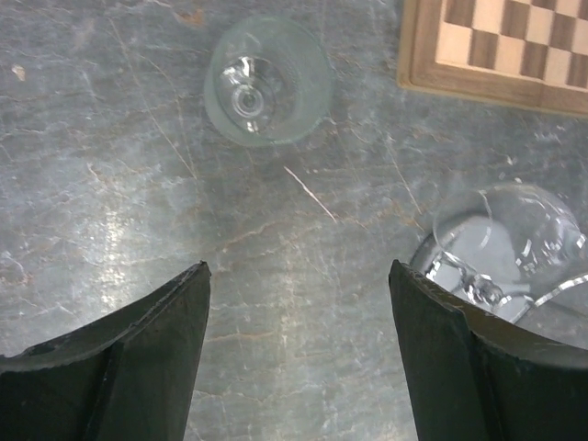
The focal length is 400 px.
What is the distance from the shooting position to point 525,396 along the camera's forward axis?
5.8 centimetres

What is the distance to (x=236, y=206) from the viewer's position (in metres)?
0.335

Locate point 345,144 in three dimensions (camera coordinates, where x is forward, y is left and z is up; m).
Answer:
(0.352, -0.046, 0.067)

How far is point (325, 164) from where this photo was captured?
1.149 feet

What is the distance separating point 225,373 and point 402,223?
0.215 m

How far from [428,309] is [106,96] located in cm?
28.2

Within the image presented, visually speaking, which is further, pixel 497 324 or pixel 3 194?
pixel 3 194

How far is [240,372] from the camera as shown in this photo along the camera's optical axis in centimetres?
36.0

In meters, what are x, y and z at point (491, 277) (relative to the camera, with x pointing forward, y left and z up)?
(0.395, -0.200, -0.057)

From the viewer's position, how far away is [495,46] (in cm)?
34.9

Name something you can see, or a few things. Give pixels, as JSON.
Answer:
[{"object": "standing glass", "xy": [268, 82]}]

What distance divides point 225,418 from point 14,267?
0.708ft

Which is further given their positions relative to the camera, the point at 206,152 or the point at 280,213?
the point at 280,213

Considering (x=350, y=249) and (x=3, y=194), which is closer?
(x=3, y=194)

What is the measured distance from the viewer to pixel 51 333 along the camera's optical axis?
311 millimetres

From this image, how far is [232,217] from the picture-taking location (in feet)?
1.100

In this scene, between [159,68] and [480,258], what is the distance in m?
0.338

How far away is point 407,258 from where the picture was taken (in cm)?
39.0
